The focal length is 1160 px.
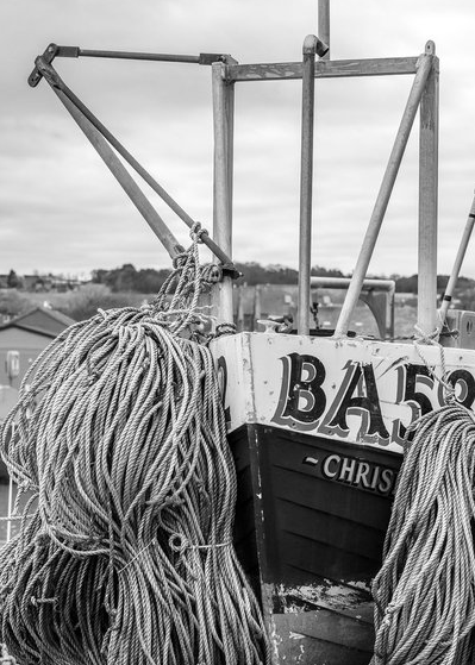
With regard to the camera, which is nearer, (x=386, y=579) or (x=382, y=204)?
(x=386, y=579)

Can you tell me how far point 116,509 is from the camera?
4.87m

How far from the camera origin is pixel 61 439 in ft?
16.3

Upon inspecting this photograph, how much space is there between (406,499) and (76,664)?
5.61 feet

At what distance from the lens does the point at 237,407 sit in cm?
505

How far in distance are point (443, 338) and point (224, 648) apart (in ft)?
8.89

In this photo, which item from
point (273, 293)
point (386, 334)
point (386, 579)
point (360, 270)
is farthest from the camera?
point (273, 293)

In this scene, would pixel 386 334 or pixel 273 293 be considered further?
pixel 273 293

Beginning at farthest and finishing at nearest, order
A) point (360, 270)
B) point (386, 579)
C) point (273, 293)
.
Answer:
point (273, 293) > point (360, 270) > point (386, 579)

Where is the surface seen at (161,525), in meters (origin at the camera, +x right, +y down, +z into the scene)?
(-0.33, 0.82, 4.94)

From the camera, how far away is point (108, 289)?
232ft

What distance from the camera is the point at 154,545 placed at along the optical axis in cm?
493

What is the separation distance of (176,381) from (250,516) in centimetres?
69

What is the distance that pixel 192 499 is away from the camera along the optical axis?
498cm

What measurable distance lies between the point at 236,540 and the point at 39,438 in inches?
39.7

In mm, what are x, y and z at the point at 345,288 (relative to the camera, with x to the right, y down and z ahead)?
(740, -300, 7921)

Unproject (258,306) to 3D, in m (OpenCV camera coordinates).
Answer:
(0.19, -0.24, 10.54)

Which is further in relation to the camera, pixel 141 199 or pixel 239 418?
pixel 141 199

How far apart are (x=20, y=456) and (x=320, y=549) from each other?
57.0 inches

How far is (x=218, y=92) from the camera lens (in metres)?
6.26

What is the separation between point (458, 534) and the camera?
461 centimetres

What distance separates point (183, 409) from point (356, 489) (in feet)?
2.81

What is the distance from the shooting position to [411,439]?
503cm
